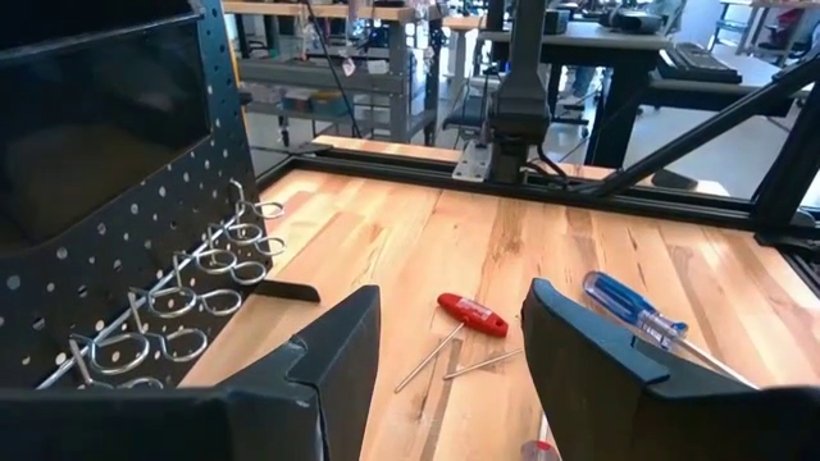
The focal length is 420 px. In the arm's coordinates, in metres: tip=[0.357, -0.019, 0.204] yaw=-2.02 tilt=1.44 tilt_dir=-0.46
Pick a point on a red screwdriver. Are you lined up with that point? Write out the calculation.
Red screwdriver: pixel (469, 314)
Spot straight below the gripper: below the picture
Offset right in the picture ≈ 0.051 m
Offset up in the picture ≈ 0.231 m
Picture right, in the arm's axes = (cos(yaw), sin(yaw)) = (cos(-2.02), sin(-2.02)) = (-0.434, -0.901)
Picture up, in the arm's axes = (-sin(yaw), cos(yaw)) = (0.901, -0.434)
Move = offset right × picture right + offset up × picture up = 0.051 × (-0.434, -0.901) + 0.231 × (0.901, -0.434) = (0.186, -0.146) m
Goal = tip + move = (0.357, -0.019) + (0.186, -0.146) = (0.543, -0.165) m
Distance to move = √(0.186² + (-0.146)²) = 0.236 m
Lined up (within 0.02 m)? 0.236 ≥ 0.02, so no
